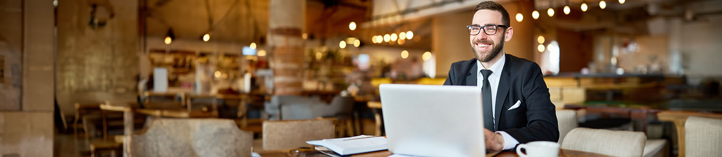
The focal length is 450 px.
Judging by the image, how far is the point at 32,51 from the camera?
4.08m

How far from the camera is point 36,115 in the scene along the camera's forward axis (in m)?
4.14

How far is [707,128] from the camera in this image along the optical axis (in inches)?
102

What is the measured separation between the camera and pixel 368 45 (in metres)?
17.5

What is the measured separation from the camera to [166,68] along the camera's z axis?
441 inches

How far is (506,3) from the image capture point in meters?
8.66

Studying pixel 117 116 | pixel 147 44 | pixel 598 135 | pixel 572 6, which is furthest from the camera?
pixel 147 44

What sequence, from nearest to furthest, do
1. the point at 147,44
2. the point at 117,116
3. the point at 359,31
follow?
the point at 117,116 → the point at 147,44 → the point at 359,31

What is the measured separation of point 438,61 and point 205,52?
6.31 m

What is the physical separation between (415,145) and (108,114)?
21.9 ft

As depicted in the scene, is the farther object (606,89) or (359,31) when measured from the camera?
(359,31)

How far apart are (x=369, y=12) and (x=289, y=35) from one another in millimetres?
7046

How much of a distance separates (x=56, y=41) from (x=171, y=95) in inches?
206

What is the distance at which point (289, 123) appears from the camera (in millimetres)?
2627

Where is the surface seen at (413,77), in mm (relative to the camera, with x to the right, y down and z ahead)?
(1412, -32, 12148)

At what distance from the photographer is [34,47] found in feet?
13.4

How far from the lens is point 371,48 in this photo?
17.9m

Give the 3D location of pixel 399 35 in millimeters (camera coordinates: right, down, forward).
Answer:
(903, -1003, 10539)

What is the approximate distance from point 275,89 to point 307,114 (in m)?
1.63

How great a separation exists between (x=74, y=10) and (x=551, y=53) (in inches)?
876

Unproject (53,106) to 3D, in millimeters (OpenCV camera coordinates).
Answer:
(-2894, 261, 4250)

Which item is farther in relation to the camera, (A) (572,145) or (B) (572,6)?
(B) (572,6)

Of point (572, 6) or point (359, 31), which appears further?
point (359, 31)
